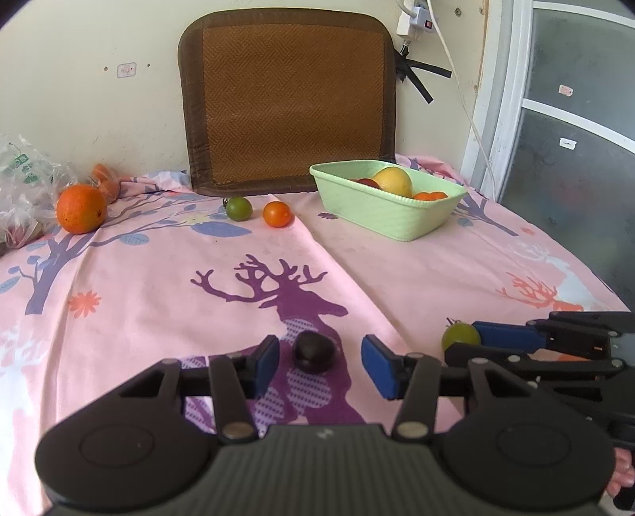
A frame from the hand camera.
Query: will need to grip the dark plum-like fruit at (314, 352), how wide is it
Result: I'd estimate 2.5 cm.
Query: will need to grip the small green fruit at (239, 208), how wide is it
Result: I'd estimate 3.0 cm.
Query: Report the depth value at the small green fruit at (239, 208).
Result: It's about 31.2 cm away.
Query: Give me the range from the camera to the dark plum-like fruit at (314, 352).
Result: Its depth is about 15.5 cm.
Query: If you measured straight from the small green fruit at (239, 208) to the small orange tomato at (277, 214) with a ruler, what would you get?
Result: Just about 4.6 cm.
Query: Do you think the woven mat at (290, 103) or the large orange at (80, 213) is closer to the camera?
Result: It looks like the large orange is nearer.
